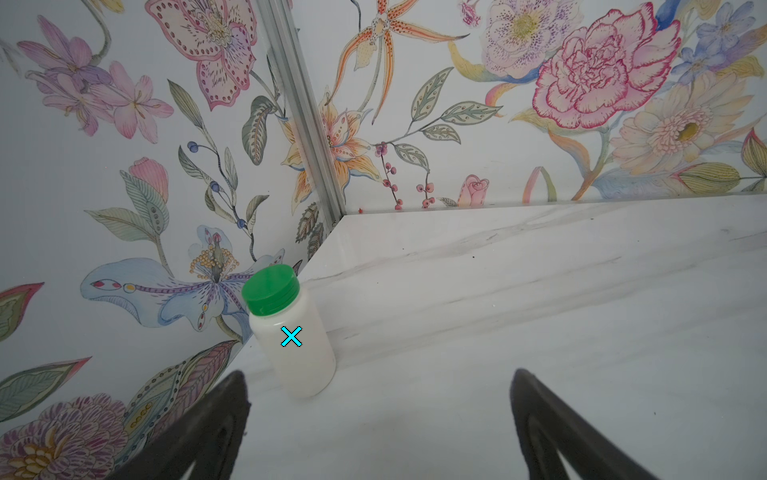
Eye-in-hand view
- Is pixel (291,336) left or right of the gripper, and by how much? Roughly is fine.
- Left 7 cm
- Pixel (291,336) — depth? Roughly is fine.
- 20 cm
